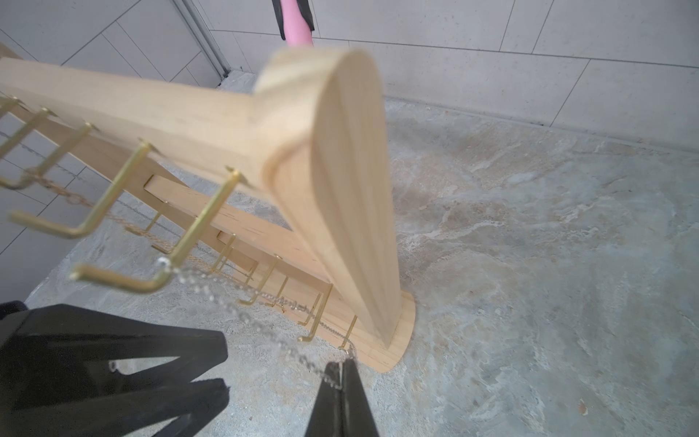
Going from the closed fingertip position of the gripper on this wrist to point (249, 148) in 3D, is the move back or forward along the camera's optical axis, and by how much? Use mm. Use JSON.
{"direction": "back", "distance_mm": 45}

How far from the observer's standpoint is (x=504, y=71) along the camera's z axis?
1.074 feet

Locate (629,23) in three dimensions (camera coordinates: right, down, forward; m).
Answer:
(0.287, -0.192, 0.243)

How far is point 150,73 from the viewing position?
0.555 meters

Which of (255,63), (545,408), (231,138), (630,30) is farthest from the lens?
(255,63)

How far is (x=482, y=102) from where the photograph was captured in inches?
14.56

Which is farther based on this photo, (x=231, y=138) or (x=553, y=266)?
(x=553, y=266)

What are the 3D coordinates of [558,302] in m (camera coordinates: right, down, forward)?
(0.232, 0.069, 0.257)

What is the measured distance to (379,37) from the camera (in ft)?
1.282

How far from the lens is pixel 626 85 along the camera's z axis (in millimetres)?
279

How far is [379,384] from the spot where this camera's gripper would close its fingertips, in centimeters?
20.5

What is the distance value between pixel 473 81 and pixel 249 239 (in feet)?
1.260

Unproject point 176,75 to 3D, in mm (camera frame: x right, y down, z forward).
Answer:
(-392, -354, 594)

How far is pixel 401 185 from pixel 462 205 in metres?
0.089

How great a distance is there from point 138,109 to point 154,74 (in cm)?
68.4

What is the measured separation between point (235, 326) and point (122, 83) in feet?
1.035

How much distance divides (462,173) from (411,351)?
23.7cm

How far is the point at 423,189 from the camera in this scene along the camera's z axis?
13.91 inches

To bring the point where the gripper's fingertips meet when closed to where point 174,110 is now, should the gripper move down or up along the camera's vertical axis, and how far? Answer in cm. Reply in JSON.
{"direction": "up", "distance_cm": 7.9}

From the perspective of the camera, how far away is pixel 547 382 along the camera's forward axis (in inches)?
9.19

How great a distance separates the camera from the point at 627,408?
0.700 ft

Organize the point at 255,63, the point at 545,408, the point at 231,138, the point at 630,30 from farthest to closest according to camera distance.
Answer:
the point at 255,63, the point at 630,30, the point at 545,408, the point at 231,138

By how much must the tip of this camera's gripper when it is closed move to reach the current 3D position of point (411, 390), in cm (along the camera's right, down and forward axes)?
(7.6, 10.4, 16.1)

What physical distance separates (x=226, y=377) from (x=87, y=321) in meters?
0.221

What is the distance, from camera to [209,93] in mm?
61

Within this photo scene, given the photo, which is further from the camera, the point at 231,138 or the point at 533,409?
the point at 533,409
